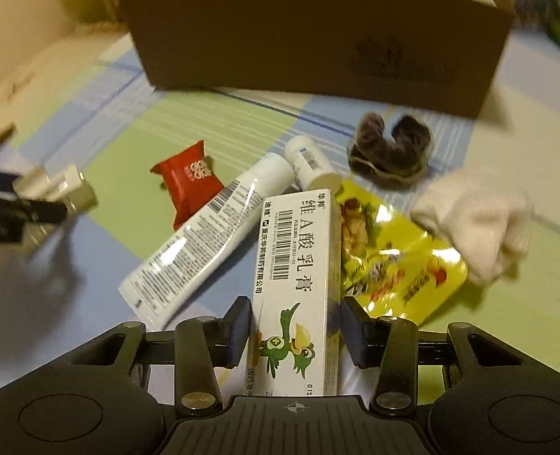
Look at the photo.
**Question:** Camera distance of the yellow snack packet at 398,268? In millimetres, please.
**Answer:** 183 mm from the camera.

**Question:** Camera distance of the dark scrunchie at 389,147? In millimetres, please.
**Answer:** 213 mm from the camera.

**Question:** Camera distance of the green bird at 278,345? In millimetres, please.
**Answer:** 127 mm from the camera.

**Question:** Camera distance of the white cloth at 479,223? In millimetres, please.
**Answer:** 158 mm from the camera.

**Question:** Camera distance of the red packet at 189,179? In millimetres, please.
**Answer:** 220 mm from the camera.

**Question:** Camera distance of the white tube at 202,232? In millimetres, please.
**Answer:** 210 mm from the camera.

